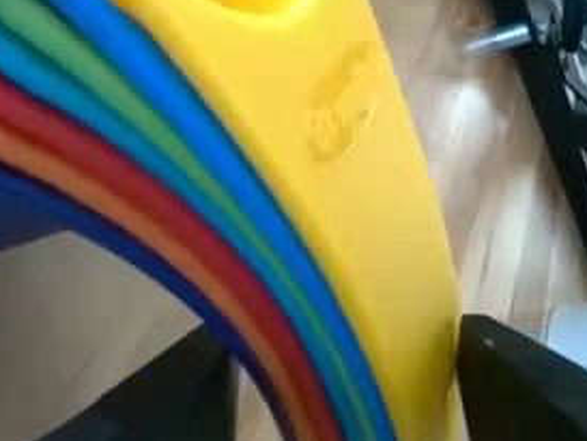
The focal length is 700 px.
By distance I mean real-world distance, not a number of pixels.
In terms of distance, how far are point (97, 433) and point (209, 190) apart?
2.6cm

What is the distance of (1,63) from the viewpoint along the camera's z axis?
5.9cm

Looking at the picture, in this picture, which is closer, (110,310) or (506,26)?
(110,310)

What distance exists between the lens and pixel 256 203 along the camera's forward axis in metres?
0.068

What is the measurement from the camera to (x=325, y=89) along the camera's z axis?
3.07 inches

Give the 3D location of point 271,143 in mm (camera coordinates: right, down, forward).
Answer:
(-2, -8, 68)

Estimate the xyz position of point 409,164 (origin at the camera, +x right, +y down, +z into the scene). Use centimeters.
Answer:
(1.6, -0.8, 9.4)

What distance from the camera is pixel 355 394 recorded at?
3.27 inches

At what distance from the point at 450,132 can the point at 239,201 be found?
283mm

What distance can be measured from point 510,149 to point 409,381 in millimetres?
349

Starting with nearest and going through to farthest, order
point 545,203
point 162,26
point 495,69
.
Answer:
point 162,26 → point 495,69 → point 545,203

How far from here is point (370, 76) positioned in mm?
88

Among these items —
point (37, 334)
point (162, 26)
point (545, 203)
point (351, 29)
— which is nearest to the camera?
point (162, 26)

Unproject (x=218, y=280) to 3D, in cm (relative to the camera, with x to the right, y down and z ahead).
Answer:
(-0.8, 0.6, 7.2)

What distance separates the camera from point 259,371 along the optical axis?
0.081 metres

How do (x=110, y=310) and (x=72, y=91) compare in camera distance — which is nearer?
(x=72, y=91)

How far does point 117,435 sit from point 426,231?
50 mm

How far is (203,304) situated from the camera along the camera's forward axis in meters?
0.075

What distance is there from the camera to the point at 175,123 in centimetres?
6.2

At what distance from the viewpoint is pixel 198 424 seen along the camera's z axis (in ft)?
0.254

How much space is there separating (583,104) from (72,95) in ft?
1.529

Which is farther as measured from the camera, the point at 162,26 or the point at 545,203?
the point at 545,203
